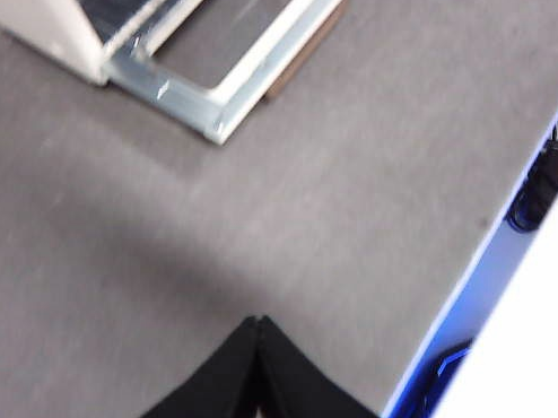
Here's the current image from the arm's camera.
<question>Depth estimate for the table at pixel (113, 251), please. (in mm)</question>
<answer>Around 461 mm.</answer>
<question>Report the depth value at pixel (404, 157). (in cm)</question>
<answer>46.5 cm, roughly.</answer>
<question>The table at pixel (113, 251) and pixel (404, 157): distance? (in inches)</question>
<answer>~10.9 in</answer>
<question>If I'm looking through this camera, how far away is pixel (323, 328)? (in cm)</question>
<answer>Approximately 40.8 cm.</answer>
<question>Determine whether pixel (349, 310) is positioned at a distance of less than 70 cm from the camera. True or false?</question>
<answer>true</answer>
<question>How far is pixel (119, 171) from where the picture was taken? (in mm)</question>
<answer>Roughly 499 mm from the viewpoint.</answer>
